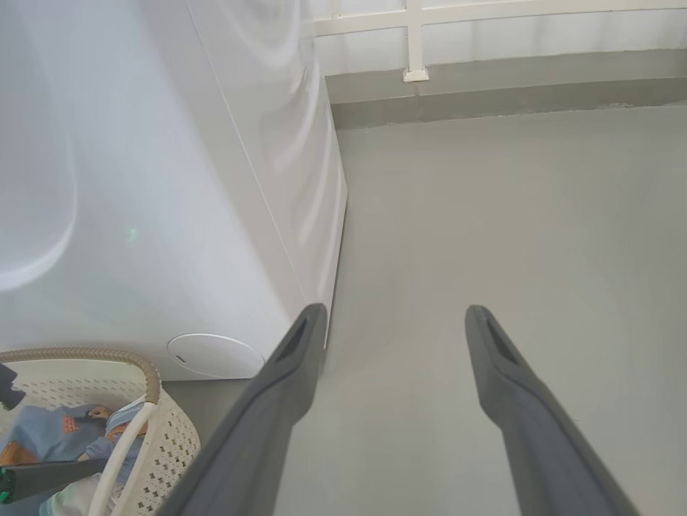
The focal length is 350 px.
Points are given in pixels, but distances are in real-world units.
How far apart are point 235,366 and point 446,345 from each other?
0.910 ft

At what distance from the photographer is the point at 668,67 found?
87.3cm

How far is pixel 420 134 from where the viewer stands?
0.953 metres

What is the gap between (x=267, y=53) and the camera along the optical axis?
1.159ft

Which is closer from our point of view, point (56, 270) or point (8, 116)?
point (8, 116)

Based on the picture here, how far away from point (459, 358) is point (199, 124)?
39.0 centimetres

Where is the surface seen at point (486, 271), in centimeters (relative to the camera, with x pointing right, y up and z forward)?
(23.3, -2.2, 55.3)

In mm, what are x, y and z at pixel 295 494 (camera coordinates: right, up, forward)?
(-54, -258, 371)

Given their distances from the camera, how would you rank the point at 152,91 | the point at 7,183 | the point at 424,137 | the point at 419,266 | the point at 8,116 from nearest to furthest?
the point at 152,91 < the point at 8,116 < the point at 7,183 < the point at 419,266 < the point at 424,137

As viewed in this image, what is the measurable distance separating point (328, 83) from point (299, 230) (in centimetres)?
85.4

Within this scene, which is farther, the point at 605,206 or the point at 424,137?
the point at 424,137

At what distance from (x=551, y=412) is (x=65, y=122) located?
300mm

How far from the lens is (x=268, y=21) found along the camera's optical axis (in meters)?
0.362

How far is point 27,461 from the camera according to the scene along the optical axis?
0.373 metres

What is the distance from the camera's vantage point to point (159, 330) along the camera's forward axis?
39.4 centimetres

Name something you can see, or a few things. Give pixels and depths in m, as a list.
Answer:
- pale wall (571,33): 1.016 m
- white railing (413,36): 0.964 m
- low grey ledge (571,90): 0.881 m

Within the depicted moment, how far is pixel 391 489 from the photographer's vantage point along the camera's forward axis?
1.161 ft

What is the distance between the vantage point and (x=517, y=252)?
1.875 ft
